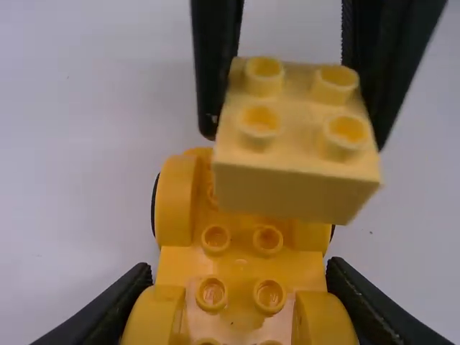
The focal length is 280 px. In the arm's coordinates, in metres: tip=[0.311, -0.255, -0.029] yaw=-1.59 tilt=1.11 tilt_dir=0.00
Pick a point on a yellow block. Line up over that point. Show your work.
Yellow block: pixel (296, 154)
Spot straight below the gripper: (237, 277)
Gap right in the image ≈ 0.014 m
Gap up in the image ≈ 0.007 m
Image right, in the arm's axes = (cos(yaw), sin(yaw)) = (cos(-1.59), sin(-1.59)) = (-0.019, -1.000)
Image up, in the arm's axes = (-sin(yaw), cos(yaw)) = (1.000, -0.019)
Move = gap right × image right + gap up × image up = 0.014 × (-0.019, -1.000) + 0.007 × (1.000, -0.019) = (0.007, -0.014) m
Target = tip + move = (0.311, -0.255) + (0.007, -0.014) = (0.318, -0.269) m
Distance to move = √(0.007² + (-0.014)²) = 0.016 m
Lined up already (within 0.02 m)? 0.016 < 0.02, so yes
